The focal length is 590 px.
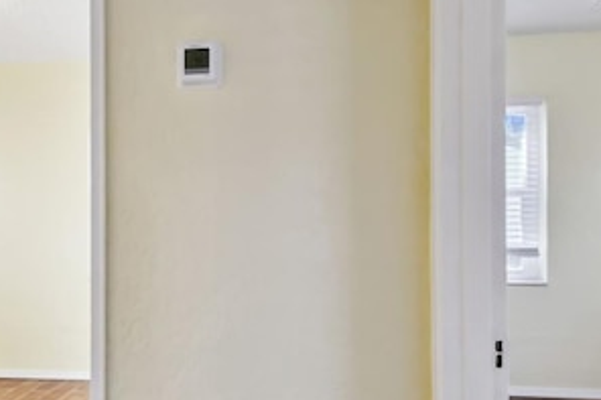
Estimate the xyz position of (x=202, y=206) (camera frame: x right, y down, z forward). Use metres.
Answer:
(-0.27, 0.02, 1.57)

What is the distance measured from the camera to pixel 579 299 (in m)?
4.46

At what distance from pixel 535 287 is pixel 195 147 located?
11.7ft

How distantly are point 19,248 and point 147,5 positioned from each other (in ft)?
12.1

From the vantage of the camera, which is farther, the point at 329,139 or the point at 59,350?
the point at 59,350

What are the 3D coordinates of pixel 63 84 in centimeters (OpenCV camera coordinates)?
(-193, -93, 464)

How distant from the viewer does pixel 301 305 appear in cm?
156

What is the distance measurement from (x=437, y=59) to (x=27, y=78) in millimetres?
4080

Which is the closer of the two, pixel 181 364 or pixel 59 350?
pixel 181 364

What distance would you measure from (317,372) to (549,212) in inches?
134

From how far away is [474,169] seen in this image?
4.88 ft

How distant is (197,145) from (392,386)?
0.81 meters

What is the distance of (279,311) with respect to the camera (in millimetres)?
1559

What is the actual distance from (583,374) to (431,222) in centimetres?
352

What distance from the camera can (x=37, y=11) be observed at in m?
3.48

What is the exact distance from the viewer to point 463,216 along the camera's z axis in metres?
1.48

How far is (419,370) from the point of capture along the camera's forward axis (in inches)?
61.1

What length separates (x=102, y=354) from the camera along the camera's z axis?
1.52 m

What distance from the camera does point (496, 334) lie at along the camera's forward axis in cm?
147

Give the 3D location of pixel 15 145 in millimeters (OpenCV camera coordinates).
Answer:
(-2346, -450, 4617)

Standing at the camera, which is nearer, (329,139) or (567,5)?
(329,139)
